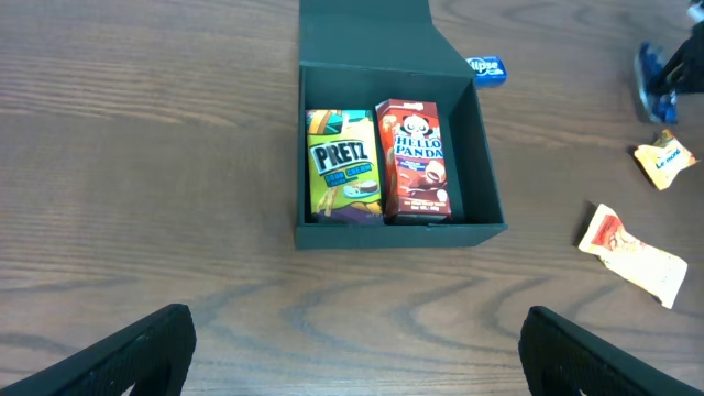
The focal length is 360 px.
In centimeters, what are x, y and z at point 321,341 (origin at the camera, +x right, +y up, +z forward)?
(-3.2, -14.1, 35.3)

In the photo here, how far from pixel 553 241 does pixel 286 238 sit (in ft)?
1.047

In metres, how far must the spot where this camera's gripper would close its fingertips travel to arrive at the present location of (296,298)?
0.283

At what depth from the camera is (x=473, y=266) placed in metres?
0.405

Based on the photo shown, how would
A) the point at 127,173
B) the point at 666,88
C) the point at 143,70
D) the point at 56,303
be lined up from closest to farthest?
the point at 56,303 < the point at 127,173 < the point at 143,70 < the point at 666,88

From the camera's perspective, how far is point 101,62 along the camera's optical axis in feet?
1.419

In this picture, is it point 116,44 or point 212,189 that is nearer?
point 212,189

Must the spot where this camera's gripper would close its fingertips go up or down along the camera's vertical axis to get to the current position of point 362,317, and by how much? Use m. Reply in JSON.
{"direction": "down", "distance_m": 0.088}

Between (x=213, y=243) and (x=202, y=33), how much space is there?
0.289m

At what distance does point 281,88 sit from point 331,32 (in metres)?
0.098

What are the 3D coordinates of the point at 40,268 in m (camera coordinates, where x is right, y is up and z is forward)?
(-0.302, -0.067, 0.340)

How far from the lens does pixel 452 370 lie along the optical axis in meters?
0.360

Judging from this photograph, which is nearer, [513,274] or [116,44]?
[513,274]

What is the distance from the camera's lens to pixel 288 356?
343mm

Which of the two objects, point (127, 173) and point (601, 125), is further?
point (601, 125)

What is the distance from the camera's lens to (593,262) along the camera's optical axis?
42.9cm

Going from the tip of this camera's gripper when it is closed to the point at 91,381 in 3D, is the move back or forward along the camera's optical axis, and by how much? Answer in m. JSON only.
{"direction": "back", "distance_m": 0.035}

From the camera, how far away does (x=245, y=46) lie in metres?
0.473

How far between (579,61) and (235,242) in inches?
22.71

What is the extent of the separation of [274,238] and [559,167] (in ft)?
1.247

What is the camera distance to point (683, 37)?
0.618m

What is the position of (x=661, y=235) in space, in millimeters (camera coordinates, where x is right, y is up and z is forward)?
(398, -48, 458)

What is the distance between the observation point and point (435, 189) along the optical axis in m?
0.379

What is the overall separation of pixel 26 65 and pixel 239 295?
375 millimetres

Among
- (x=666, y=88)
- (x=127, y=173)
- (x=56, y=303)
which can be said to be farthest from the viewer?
(x=666, y=88)

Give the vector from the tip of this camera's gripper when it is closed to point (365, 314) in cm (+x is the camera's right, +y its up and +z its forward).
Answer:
(1.3, -8.5, 27.3)

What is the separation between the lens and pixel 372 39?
1.493ft
